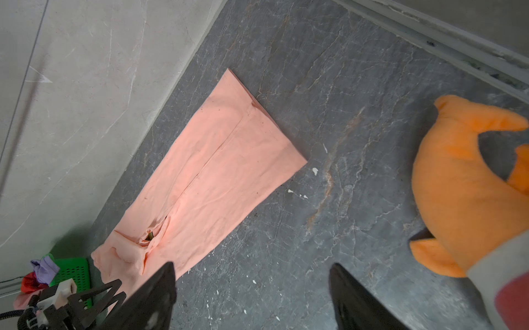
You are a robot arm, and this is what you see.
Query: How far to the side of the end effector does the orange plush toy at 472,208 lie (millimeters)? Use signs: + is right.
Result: 180
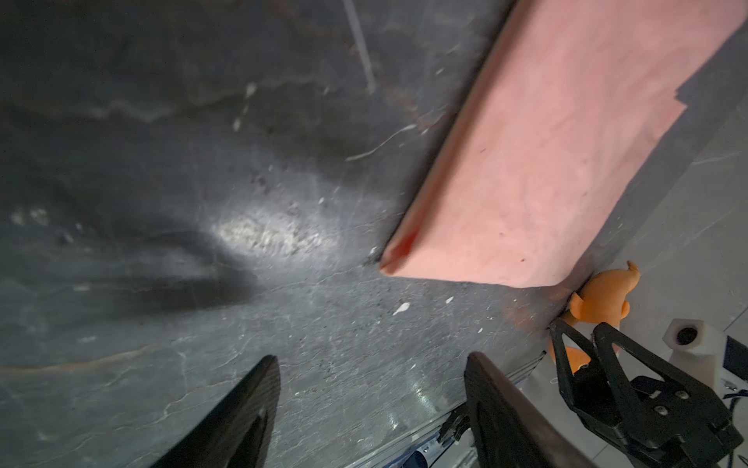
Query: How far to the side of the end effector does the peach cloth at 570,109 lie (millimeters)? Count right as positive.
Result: 95
